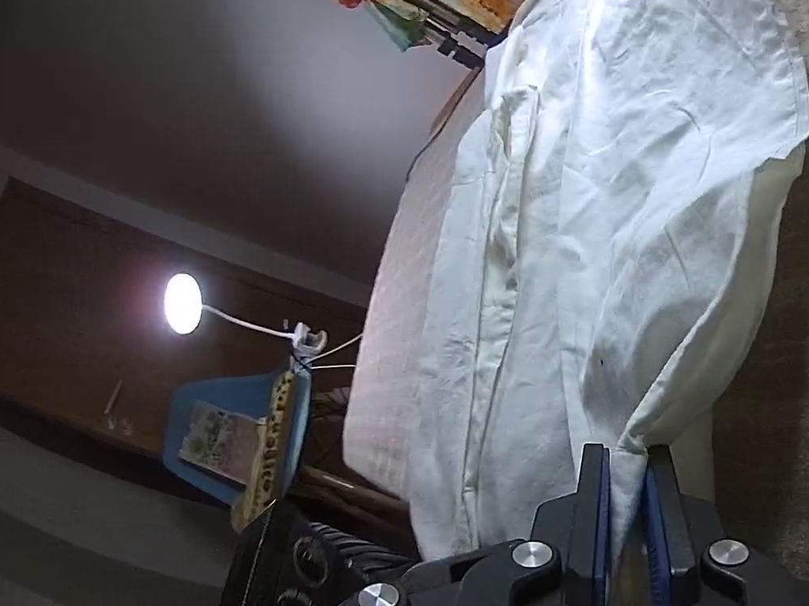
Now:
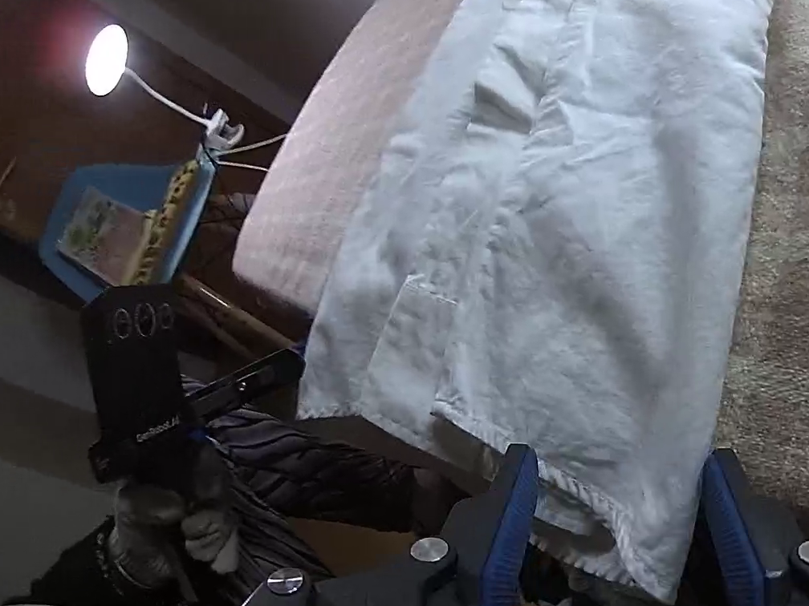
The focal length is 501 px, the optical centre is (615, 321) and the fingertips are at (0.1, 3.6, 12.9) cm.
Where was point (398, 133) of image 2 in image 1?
[422, 356]
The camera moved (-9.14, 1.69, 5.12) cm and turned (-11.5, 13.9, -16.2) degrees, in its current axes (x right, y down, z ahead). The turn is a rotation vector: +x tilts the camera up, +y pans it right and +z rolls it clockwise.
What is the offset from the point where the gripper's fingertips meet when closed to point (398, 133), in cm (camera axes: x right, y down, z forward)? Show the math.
In image 1: (422, 356)
Lens distortion: too large to triangulate
Estimated depth ≈ 26.5 cm
Right of the camera ≈ -13.1 cm
Down from the camera ≈ -11.3 cm
From the fingertips = (right, down, depth) − fingertips = (-13.1, -11.3, 26.5) − (0.1, 3.6, 12.9) = (-13.2, -14.9, 13.6) cm
Between the fingers? no
